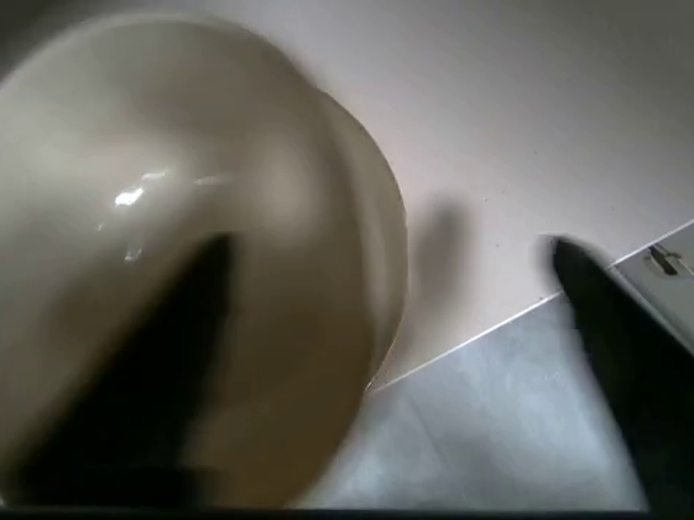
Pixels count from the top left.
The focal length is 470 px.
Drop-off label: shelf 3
Input: What distance is the surface at (90, 109) from the camera at? A rough figure will do.
Output: 139 mm
Input: i need the depth for the spot at (116, 188)
A rough figure will do.
Output: 157 mm
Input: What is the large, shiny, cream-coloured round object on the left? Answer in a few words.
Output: a bowl
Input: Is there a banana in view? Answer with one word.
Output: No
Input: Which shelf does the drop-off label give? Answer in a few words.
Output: shelf 3
Input: Depth reading at the surface at (657, 83)? A rough figure will do.
Output: 150 mm
Input: Depth reading at the surface at (399, 156)? A rough figure will do.
Output: 173 mm
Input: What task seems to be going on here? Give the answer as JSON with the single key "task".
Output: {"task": "picking up or placing a bowl"}
